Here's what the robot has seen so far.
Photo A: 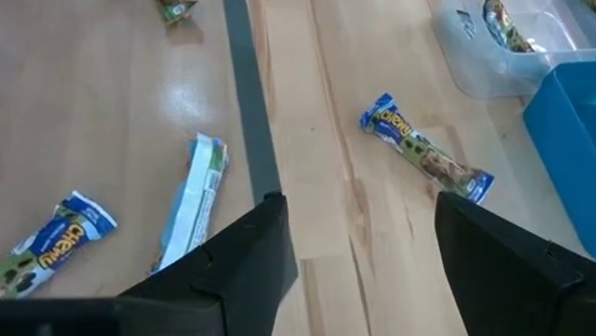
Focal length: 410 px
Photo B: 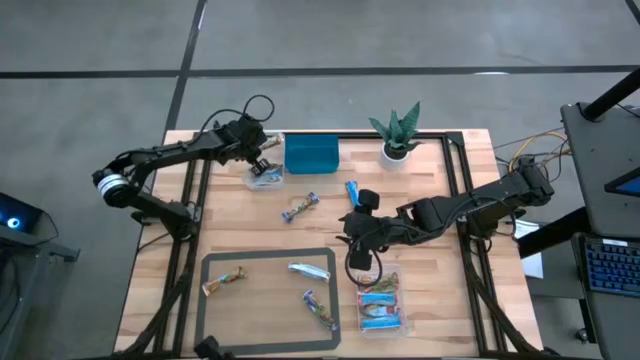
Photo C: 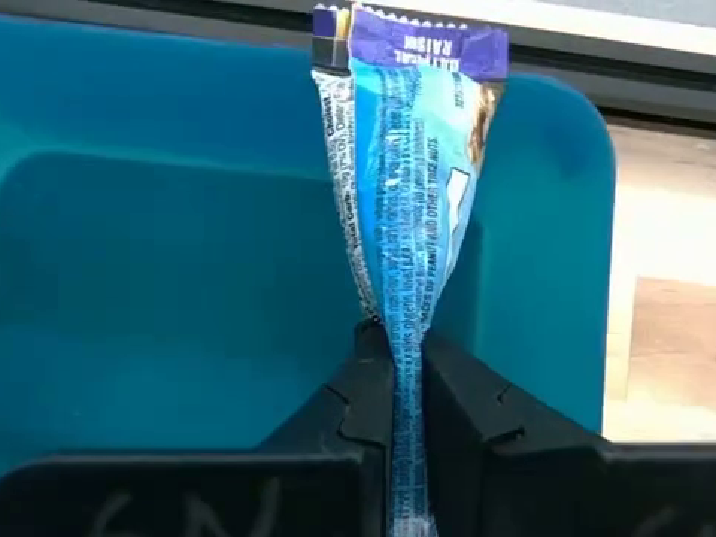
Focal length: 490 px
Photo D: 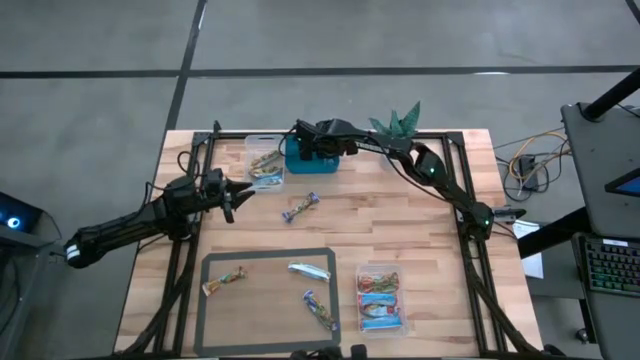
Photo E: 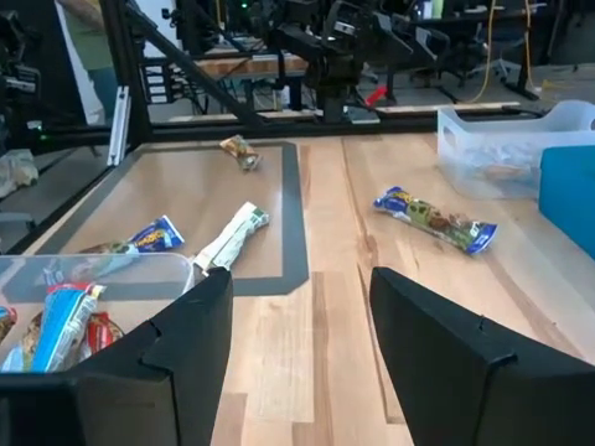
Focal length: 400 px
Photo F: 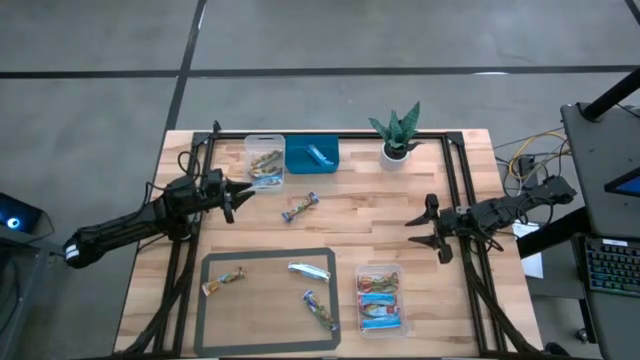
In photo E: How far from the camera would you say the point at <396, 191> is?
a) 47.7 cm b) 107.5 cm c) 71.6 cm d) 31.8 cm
a
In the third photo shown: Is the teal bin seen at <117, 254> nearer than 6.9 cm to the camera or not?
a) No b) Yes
a
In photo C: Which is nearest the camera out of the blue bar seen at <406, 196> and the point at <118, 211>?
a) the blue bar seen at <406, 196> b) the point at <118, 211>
a
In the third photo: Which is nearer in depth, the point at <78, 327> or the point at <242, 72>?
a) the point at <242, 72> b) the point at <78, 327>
a
